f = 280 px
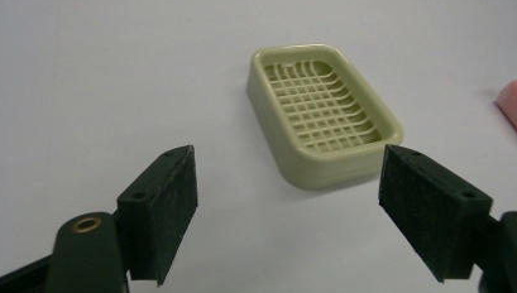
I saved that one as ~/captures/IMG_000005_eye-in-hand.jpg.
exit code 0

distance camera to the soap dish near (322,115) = 21 cm
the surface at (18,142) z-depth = 19 cm
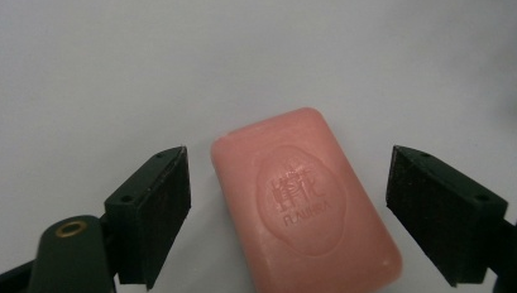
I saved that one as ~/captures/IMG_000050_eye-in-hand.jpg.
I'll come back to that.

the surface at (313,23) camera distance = 18 cm
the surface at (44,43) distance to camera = 18 cm
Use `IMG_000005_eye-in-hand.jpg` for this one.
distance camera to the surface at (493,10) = 43 cm
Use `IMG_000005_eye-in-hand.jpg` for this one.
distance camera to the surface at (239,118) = 22 cm
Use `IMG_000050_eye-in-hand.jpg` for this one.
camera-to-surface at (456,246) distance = 7 cm
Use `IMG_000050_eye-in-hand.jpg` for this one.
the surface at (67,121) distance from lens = 15 cm
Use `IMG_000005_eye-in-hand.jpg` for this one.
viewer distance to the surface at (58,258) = 5 cm
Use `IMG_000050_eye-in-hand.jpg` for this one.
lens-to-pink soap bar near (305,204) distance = 10 cm
